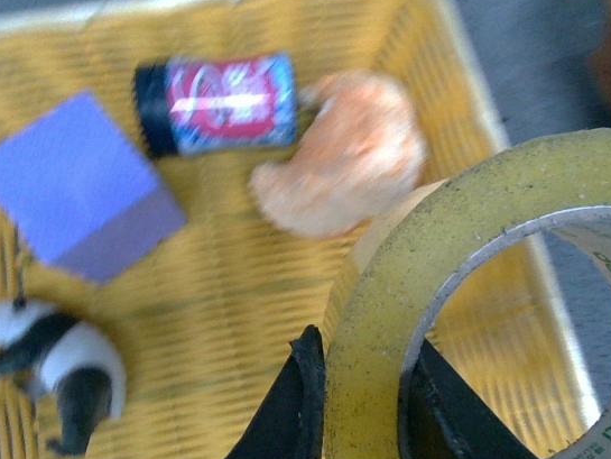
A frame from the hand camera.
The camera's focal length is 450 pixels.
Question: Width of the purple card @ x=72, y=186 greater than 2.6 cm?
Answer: Yes.

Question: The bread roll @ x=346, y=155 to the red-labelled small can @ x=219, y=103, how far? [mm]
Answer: Close to 68 mm.

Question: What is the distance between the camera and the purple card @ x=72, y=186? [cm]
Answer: Roughly 18.3 cm.

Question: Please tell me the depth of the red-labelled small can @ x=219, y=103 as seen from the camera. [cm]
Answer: 21.8 cm, roughly.

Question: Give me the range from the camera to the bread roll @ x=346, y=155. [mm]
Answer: Somewhere near 208 mm.

